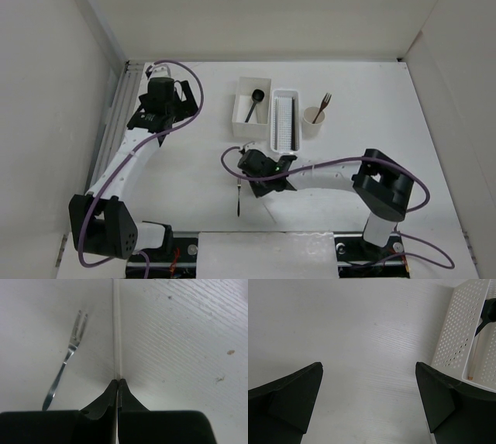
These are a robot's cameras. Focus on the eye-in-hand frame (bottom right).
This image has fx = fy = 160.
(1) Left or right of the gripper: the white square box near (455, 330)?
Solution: right
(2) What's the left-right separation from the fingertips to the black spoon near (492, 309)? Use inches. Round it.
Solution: right 10 inches
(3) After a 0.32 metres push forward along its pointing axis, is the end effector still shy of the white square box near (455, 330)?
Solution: no
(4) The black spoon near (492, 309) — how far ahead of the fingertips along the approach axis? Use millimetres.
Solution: 180 millimetres
